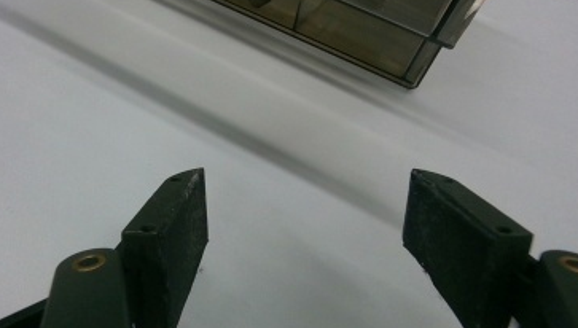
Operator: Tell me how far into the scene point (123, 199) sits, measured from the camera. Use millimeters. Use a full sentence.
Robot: The camera sees point (123, 199) at a depth of 128mm.
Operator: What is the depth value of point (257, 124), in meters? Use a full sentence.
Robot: Along the camera's viewing axis, point (257, 124) is 0.164m out.
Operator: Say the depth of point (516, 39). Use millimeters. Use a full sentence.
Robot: The z-distance from the camera to point (516, 39) is 272mm.
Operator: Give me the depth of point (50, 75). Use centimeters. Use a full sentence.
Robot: In this image, the depth of point (50, 75) is roughly 15.8cm.
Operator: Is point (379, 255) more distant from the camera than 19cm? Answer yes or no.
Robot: no
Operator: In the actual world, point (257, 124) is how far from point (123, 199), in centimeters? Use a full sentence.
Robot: The straight-line distance between point (257, 124) and point (123, 199) is 6.8cm.
